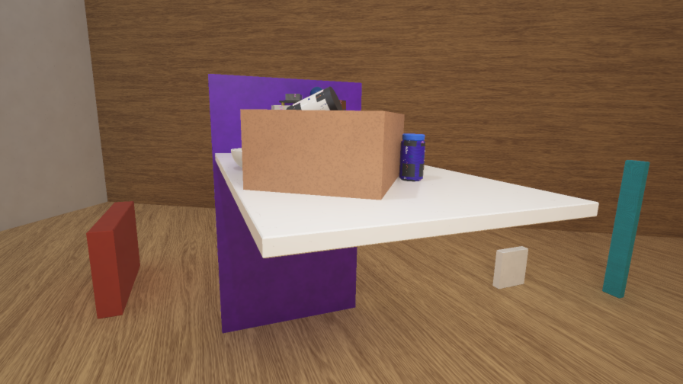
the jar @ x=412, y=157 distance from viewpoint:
2.9 ft.
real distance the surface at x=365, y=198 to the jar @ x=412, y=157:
0.8 ft.
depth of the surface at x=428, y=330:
5.7 ft.
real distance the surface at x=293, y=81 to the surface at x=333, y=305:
3.8 ft.
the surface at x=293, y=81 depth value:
5.2 ft.
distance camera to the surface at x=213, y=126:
4.9 ft.
